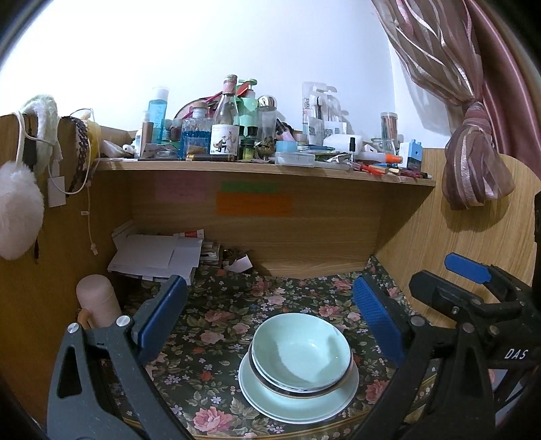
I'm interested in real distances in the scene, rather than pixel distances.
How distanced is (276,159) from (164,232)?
0.41m

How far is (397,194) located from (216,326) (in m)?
0.60

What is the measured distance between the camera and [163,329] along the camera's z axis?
0.07m

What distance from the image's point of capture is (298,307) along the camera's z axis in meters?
0.48

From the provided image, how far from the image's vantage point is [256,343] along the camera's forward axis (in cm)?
24.8

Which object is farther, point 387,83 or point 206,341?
point 387,83

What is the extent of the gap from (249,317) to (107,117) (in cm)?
69.5

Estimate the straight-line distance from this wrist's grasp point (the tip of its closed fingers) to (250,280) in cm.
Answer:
39.9

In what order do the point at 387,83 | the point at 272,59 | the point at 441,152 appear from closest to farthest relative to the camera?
1. the point at 441,152
2. the point at 272,59
3. the point at 387,83

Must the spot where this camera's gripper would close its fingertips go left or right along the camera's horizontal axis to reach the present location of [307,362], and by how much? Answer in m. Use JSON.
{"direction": "right", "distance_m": 0.059}

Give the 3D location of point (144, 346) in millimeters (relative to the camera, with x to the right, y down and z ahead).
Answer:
(-46, 47, 55)

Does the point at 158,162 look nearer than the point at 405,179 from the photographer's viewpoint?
Yes

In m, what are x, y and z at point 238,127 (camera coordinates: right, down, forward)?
(-0.055, -0.160, 0.336)

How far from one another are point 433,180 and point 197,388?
63.2 centimetres

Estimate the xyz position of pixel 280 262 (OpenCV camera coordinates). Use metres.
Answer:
(0.033, 0.128, 0.609)

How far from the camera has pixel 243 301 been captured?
48.8 centimetres

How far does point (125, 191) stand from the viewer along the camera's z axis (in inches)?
18.14

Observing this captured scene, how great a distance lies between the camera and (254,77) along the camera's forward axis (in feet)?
1.55

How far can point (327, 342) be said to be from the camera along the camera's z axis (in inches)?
11.08

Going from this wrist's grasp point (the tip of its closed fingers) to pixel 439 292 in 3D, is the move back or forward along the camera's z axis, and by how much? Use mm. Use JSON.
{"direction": "back", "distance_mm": 46}

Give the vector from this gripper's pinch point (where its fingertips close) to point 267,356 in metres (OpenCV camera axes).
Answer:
(-0.003, 0.165, 0.124)

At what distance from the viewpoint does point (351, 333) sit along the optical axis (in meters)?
0.38

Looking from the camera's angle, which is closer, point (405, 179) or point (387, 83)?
point (405, 179)

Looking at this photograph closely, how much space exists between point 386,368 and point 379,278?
0.35 m

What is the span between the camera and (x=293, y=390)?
0.600ft

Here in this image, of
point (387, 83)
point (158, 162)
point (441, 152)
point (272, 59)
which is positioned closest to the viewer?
point (158, 162)

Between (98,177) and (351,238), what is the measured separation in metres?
0.71
